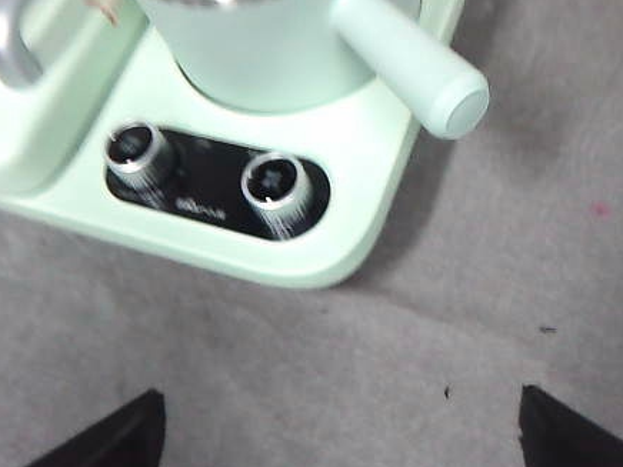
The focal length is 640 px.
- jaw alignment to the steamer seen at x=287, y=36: left by 2.5 cm; up by 5.8 cm
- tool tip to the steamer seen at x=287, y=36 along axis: 21.8 cm
